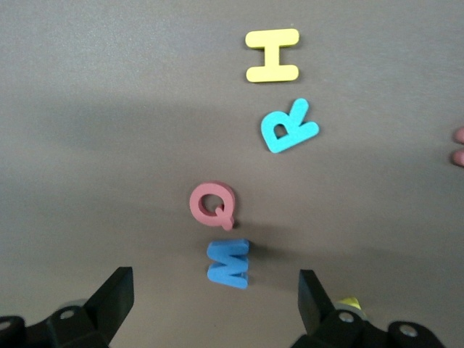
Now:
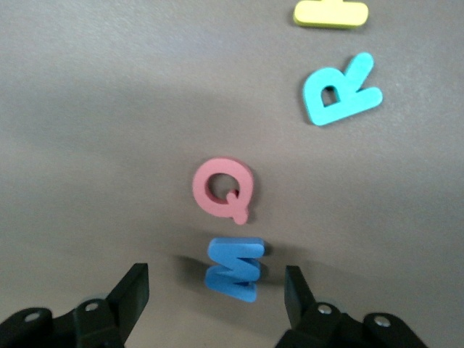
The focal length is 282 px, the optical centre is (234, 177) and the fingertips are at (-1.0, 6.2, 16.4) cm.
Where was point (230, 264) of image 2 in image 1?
[225, 260]
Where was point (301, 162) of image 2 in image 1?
[268, 179]
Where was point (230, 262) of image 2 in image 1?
[225, 259]
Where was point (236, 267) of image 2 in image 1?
[230, 263]
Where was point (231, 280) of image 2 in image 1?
[227, 273]
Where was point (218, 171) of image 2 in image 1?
[207, 193]
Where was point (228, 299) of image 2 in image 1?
[225, 287]
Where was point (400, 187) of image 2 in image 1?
[343, 193]
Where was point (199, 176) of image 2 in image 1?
[193, 197]
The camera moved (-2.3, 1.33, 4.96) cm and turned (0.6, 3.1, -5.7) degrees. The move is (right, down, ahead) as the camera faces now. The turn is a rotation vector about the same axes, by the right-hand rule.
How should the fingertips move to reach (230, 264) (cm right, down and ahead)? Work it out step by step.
Match in image 1: (225, 260)
Lens distortion: small
Corrected for the turn = (225, 260) rotated by (-0.6, -3.1, 5.7) degrees = (201, 261)
Shift in x = 201 - 230 = -29 px
Pixels from centre = 201 - 234 = -33 px
Depth = (focal length × move right - pixels from centre × move ahead) / shift = (282 × (-2.3) - (-33) × 4.96) / (-29) = (-648.6 - (-163.68)) / (-29) = -484.92 / (-29) = 16.7 cm
Right of the camera = (x - centre x) × depth / focal length = (230 - 234) × 16.7 / 282 = -0.2 cm
Down from the camera = (y - centre y) × depth / focal length = (264 - 177) × 16.7 / 282 = 5.2 cm
Offset = (right, down, depth) - fingertips = (-0.2, 5.2, 16.7) - (-1.0, 6.2, 16.4) = (0.8, -1.0, 0.3) cm
Between the fingers? yes
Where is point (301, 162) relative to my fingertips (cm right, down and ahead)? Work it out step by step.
Match in image 1: (268, 179)
Lens distortion: small
Corrected for the turn = (268, 179) rotated by (-0.6, -3.1, 5.7) degrees = (252, 185)
Shift in x = 252 - 301 = -49 px
Pixels from centre = 252 - 234 = 18 px
Depth = (focal length × move right - pixels from centre × move ahead) / shift = (282 × (-2.3) - 18 × 4.96) / (-49) = (-648.6 - 89.28) / (-49) = -737.88 / (-49) = 15.1 cm
Right of the camera = (x - centre x) × depth / focal length = (301 - 234) × 15.1 / 282 = 3.6 cm
Down from the camera = (y - centre y) × depth / focal length = (162 - 177) × 15.1 / 282 = -0.8 cm
Offset = (right, down, depth) - fingertips = (3.6, -0.8, 15.1) - (-1.0, 6.2, 16.4) = (4.6, -7.0, -1.3) cm
Between the fingers? no
